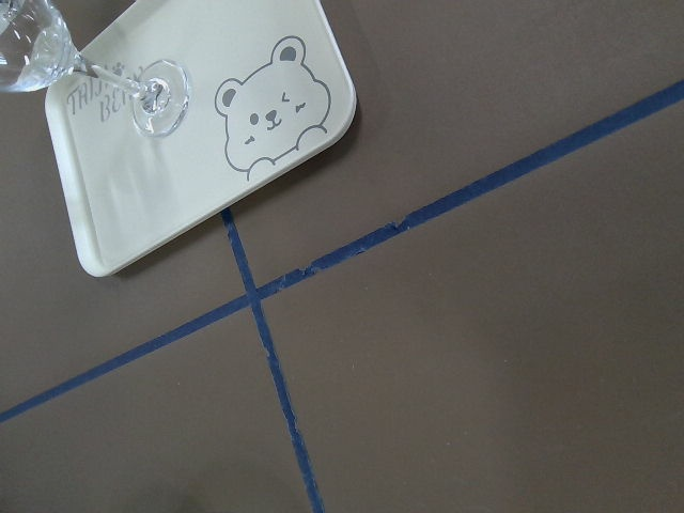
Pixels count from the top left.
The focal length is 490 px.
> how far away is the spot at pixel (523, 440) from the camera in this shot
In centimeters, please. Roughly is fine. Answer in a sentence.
In this image, the depth of the spot at pixel (523, 440) is roughly 30cm.
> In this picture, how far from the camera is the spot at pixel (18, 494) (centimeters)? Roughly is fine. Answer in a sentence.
The depth of the spot at pixel (18, 494) is 51cm.
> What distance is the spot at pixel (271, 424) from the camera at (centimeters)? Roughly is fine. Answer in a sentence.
In this image, the depth of the spot at pixel (271, 424) is roughly 38cm.
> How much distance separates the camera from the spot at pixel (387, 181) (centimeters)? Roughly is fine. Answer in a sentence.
Along the camera's viewing axis, the spot at pixel (387, 181) is 35cm out.
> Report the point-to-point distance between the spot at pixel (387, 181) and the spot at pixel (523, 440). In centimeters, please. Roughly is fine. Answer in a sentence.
The spot at pixel (387, 181) and the spot at pixel (523, 440) sit about 19cm from each other.
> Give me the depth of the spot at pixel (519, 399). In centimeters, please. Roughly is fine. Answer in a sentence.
In this image, the depth of the spot at pixel (519, 399) is roughly 30cm.
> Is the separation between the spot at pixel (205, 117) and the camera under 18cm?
no
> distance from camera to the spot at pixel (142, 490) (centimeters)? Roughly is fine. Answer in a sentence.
The estimated depth of the spot at pixel (142, 490) from the camera is 43cm.
